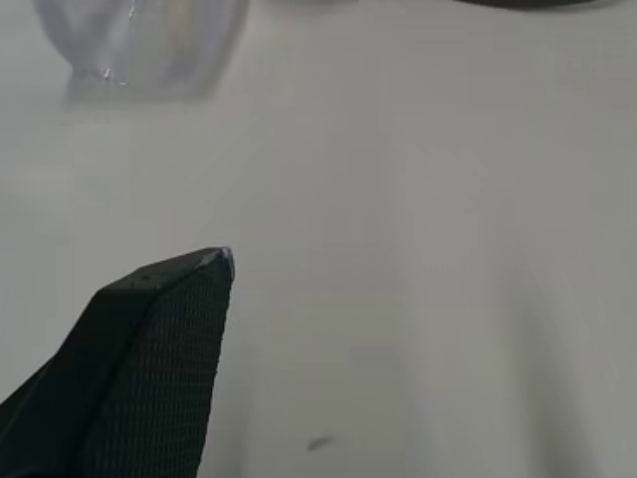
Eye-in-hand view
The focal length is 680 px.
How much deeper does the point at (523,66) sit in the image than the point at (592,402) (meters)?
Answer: 0.078
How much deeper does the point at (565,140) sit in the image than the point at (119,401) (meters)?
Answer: 0.144
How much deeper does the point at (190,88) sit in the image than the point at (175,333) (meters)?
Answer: 0.170
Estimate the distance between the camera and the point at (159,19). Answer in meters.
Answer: 0.255
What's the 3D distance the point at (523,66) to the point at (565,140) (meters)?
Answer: 0.040
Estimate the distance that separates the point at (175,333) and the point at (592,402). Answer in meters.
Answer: 0.117
